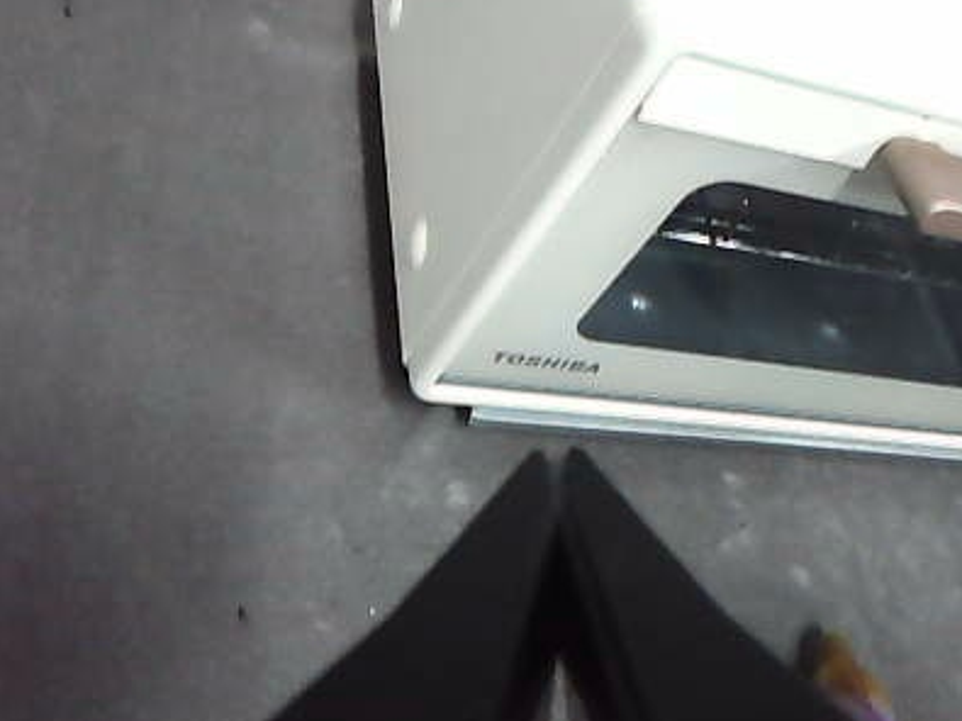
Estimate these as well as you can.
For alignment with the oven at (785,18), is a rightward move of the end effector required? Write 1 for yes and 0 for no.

1

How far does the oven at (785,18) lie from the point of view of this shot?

0.279 m

